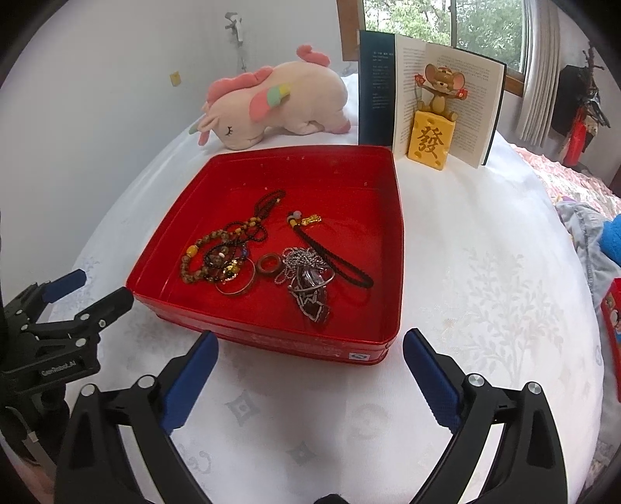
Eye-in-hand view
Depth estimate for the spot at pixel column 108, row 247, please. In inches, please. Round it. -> 13
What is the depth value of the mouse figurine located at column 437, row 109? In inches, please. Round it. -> 11
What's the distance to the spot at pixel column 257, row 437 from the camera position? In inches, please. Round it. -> 6
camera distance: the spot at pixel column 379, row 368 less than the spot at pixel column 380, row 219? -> Yes.
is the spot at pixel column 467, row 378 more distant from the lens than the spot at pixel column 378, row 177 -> No.
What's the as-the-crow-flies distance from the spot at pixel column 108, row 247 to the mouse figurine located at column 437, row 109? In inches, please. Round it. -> 25
